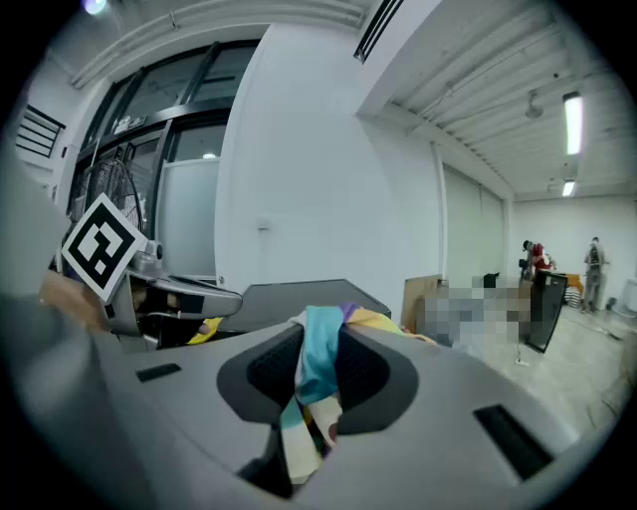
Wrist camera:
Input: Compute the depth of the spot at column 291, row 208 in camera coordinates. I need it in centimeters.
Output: Around 113.2cm
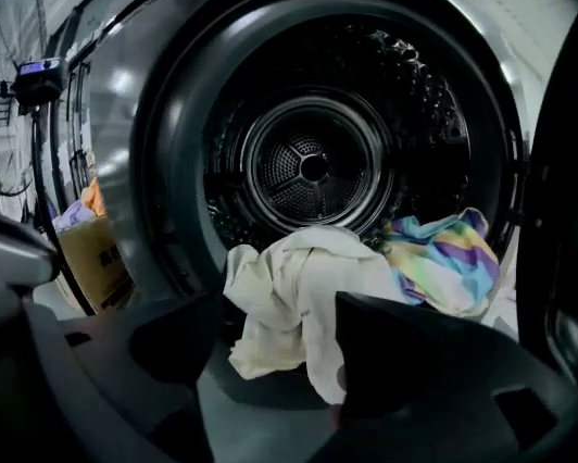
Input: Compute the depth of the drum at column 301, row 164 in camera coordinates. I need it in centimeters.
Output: Around 52.7cm
